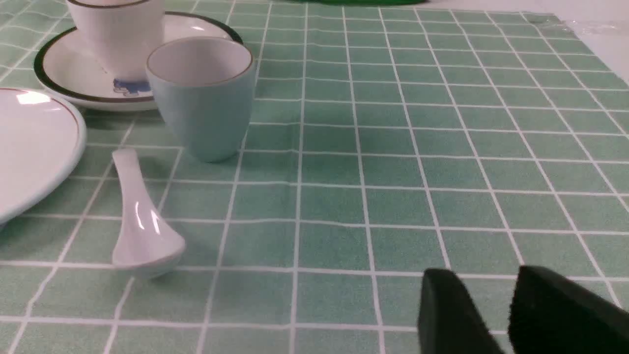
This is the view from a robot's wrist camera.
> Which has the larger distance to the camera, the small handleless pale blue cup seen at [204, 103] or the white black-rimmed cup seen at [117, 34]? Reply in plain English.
My answer is the white black-rimmed cup.
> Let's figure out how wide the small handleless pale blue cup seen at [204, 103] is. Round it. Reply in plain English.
roughly 7 cm
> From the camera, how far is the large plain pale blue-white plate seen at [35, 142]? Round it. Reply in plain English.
About 34 cm from the camera.
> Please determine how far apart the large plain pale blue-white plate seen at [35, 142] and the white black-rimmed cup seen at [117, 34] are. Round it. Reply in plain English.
11 cm
